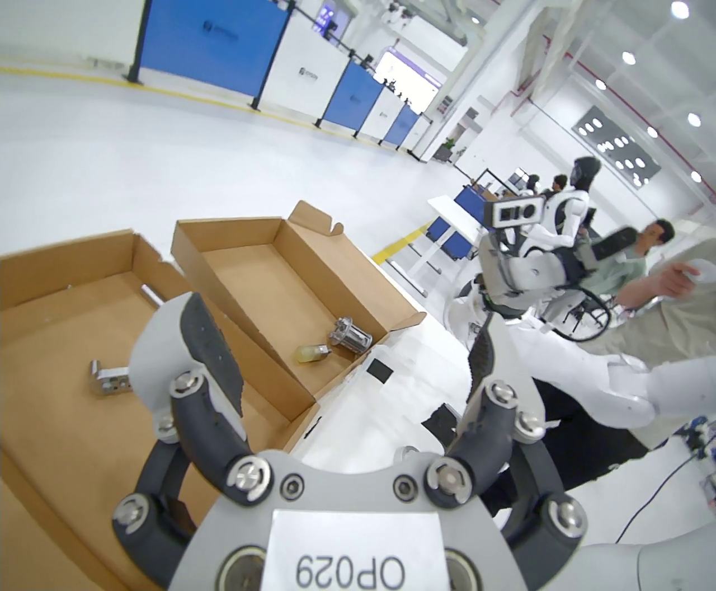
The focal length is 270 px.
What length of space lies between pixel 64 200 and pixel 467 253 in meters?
3.70

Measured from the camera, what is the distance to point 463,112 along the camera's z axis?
5787mm

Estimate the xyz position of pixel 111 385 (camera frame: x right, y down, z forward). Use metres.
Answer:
(-0.230, 0.080, 0.247)

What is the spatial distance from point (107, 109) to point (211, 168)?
75.2 centimetres

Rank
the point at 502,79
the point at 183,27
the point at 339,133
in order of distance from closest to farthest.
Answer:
the point at 183,27 < the point at 339,133 < the point at 502,79

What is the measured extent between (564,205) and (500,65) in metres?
5.22

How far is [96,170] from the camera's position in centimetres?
127.0

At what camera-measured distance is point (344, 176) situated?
10.935ft

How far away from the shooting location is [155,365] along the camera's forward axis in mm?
75

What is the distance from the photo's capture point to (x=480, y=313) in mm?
372

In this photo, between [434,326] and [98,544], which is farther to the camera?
[434,326]

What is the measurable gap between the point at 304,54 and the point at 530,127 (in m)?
5.70

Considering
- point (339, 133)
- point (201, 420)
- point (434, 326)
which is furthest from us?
point (339, 133)

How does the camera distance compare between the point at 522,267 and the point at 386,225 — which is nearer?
the point at 522,267

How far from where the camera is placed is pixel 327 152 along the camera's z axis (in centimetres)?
357.3

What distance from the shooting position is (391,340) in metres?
0.57

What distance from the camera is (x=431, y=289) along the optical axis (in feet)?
8.37

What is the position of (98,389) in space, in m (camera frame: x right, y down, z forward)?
(-0.241, 0.085, 0.245)

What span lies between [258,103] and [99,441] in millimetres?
3956

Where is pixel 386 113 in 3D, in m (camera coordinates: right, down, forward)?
(0.736, -3.642, 5.050)

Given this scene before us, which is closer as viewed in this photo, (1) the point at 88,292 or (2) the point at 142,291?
(1) the point at 88,292

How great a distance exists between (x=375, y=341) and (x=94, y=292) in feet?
1.33

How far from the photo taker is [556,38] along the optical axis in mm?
4400
